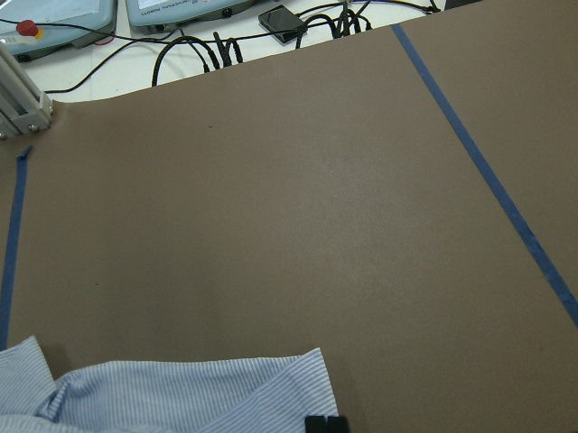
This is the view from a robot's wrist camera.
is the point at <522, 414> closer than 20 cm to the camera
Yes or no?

no

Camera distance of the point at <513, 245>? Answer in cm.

The depth is 30.5 cm.

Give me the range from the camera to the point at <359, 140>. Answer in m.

It's about 0.373 m away.

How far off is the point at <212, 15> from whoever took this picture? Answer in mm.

It's 658 mm away.

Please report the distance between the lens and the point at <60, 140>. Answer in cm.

That's 41.2 cm.

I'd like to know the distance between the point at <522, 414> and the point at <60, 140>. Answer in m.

About 0.444 m, straight-line.

